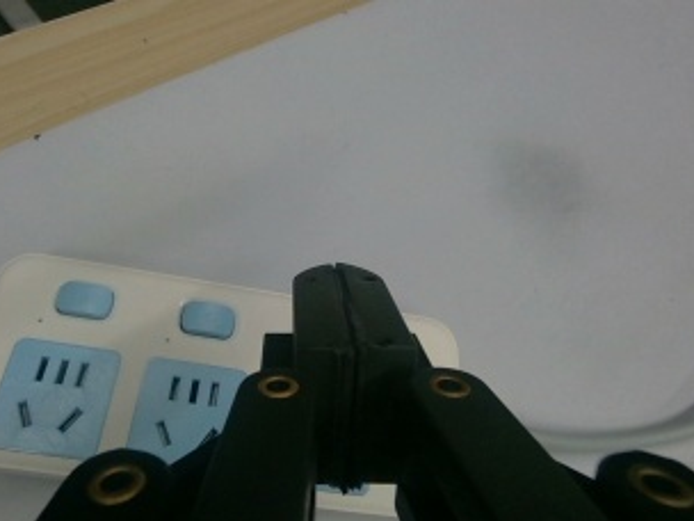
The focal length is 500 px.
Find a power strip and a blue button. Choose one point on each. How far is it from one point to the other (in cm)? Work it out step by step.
Power strip: pixel (110, 355), depth ≈ 16.2 cm
Blue button: pixel (83, 298), depth ≈ 16.8 cm
Difference across the image ≈ 2.2 cm
Depth difference = 16.8 - 16.2 = 0.6 cm
Straight-line distance = √(difference across the image² + depth difference²) = √(2.2² + 0.6²) = 2.3 cm
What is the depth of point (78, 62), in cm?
28.4
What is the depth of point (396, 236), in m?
0.238
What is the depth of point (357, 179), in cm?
24.9
